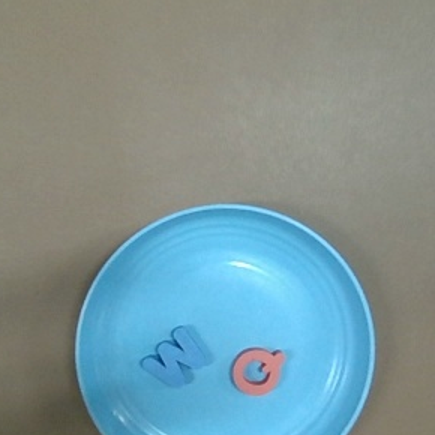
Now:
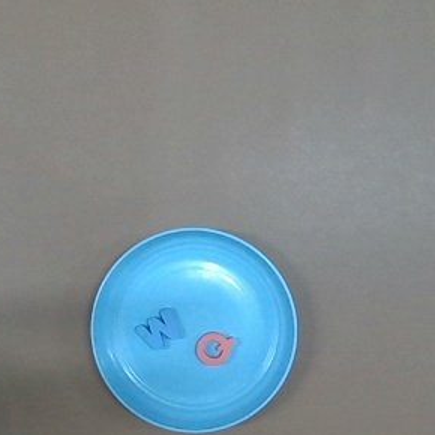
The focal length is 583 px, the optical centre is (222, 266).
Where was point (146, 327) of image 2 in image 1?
[156, 358]
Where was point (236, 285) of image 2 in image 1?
[273, 277]
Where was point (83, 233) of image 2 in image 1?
[41, 239]
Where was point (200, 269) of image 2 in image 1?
[219, 263]
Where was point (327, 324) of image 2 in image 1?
[407, 309]
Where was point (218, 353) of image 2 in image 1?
[263, 376]
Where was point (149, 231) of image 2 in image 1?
[136, 221]
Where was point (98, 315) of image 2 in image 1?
[85, 355]
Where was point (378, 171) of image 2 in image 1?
out of view
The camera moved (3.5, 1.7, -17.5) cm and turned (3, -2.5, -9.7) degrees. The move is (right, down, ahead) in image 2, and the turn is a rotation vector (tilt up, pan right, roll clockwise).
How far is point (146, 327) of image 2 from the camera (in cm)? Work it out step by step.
Same point in image 1: (156, 358)
Lens distortion: small
Corrected for the turn = (156, 358) rotated by (-3, 2.5, 9.7) degrees = (164, 379)
Shift in y = 379 - 327 = 52 px
Pixels from centre = 379 - 266 = 113 px
Depth = (focal length * move down - pixels from centre * move ahead) / shift = (583 * 1.7 - 113 * (-17.5)) / 52 = (991.1 - (-1977.5)) / 52 = 2968.6 / 52 = 57.1 cm
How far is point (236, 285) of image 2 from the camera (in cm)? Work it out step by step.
Same point in image 1: (273, 277)
Lens distortion: small
Corrected for the turn = (273, 277) rotated by (-3, 2.5, 9.7) degrees = (294, 318)
Shift in x = 294 - 236 = 58 px
Pixels from centre = 294 - 222 = 72 px
Depth = (focal length * move right - pixels from centre * move ahead) / shift = (583 * 3.5 - 72 * (-17.5)) / 58 = (2040.5 - (-1260)) / 58 = 3300.5 / 58 = 56.9 cm
